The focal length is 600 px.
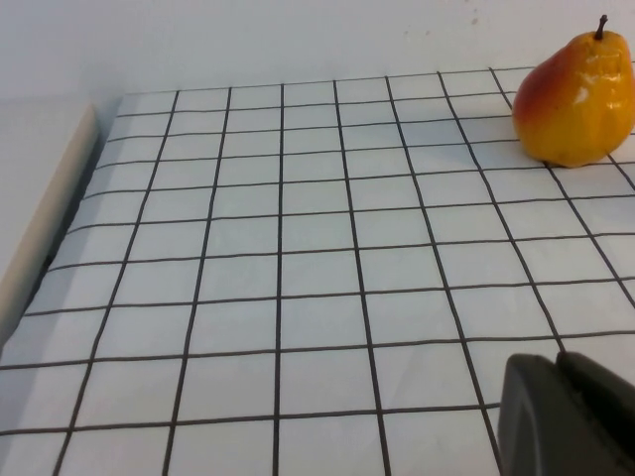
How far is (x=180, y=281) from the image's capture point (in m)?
0.38

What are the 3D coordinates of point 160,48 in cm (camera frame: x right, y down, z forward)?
(-14.6, -18.0, 55.8)

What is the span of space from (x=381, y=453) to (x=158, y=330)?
14.6cm

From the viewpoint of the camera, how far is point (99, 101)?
588mm

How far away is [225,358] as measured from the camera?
0.33m

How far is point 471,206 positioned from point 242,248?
0.533 feet

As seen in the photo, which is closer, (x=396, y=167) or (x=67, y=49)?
(x=396, y=167)

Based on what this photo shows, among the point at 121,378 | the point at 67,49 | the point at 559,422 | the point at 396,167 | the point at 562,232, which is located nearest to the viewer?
the point at 559,422

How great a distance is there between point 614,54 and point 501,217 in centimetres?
12.9

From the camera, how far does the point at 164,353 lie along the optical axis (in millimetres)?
334

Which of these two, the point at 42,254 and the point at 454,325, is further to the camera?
the point at 42,254

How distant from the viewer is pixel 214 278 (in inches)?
14.94

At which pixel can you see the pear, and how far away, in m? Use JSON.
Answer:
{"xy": [577, 99], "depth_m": 0.411}

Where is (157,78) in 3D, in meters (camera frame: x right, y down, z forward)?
(-0.154, -0.157, 0.577)

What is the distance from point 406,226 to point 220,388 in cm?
17.1

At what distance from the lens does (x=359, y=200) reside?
1.432 feet

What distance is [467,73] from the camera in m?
0.58

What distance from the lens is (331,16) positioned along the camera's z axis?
548mm
